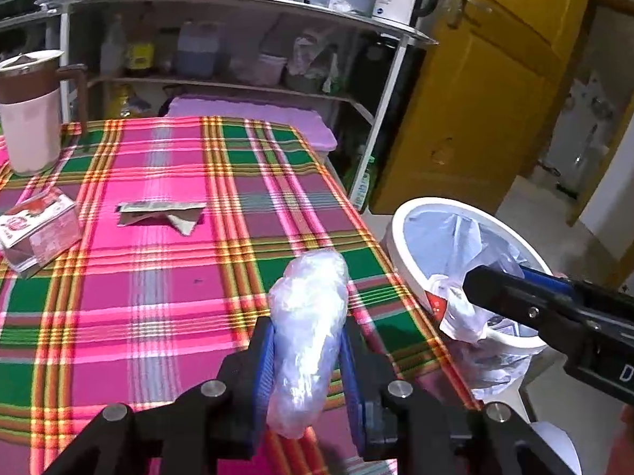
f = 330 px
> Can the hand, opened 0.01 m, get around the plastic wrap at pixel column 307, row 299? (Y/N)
N
